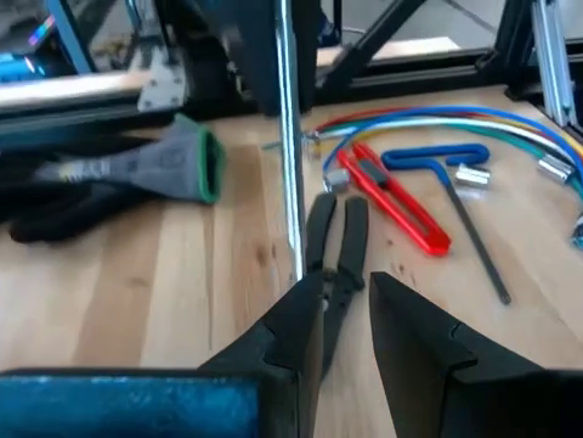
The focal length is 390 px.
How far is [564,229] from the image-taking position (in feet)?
0.951

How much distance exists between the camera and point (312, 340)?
0.070 meters

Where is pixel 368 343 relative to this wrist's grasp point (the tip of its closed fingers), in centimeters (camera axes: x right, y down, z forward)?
(3.1, 5.7, 13.0)

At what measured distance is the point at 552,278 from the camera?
0.259m

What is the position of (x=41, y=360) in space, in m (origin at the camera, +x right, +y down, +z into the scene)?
(-0.155, 0.088, 0.252)

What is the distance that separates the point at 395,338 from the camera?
0.080 metres

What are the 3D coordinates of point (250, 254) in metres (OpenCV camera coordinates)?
(-0.030, 0.027, 0.302)

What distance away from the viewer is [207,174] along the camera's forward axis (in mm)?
347

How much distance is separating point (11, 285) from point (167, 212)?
123 mm

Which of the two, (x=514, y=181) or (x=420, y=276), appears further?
(x=514, y=181)

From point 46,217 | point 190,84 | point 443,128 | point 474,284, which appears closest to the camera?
point 474,284

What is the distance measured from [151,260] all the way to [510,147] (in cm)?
34.4

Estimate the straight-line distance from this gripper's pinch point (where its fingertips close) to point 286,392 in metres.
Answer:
0.065

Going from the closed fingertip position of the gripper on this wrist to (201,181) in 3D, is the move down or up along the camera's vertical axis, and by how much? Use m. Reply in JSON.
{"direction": "up", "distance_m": 0.051}

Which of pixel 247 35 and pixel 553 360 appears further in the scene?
pixel 553 360

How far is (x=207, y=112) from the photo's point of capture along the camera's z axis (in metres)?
0.455

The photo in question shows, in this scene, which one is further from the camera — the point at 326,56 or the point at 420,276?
the point at 326,56

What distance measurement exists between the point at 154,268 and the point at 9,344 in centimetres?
10.0

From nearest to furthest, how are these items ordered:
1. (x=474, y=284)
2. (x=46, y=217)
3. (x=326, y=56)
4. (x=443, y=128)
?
(x=474, y=284)
(x=46, y=217)
(x=443, y=128)
(x=326, y=56)

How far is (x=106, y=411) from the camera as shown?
0.037m

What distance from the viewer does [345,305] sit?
0.253 metres

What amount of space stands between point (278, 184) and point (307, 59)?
253mm

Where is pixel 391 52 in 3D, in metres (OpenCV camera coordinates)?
(0.144, -0.237, 0.555)

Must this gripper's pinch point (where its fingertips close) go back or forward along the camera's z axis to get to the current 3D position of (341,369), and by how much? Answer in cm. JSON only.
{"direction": "forward", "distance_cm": 11.9}

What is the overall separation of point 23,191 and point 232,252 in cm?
18.3

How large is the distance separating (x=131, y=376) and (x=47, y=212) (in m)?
0.333

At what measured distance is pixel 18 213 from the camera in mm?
345
